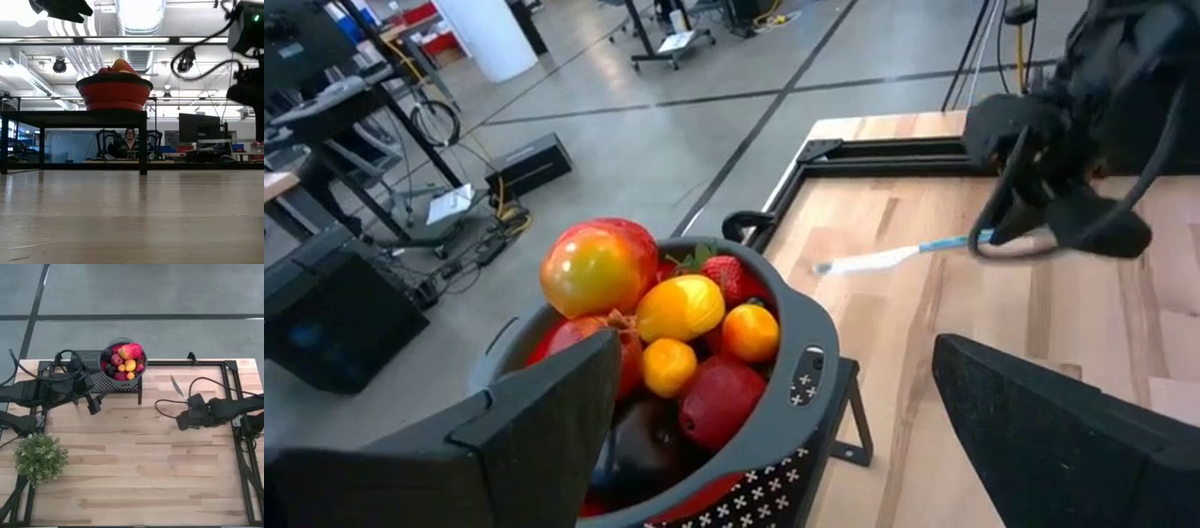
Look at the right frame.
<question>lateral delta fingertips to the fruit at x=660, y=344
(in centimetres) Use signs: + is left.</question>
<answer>+5.1</answer>
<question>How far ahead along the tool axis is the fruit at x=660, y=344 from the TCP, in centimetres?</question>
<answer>12.7</answer>
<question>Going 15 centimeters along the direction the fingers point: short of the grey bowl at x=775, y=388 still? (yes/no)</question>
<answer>no</answer>
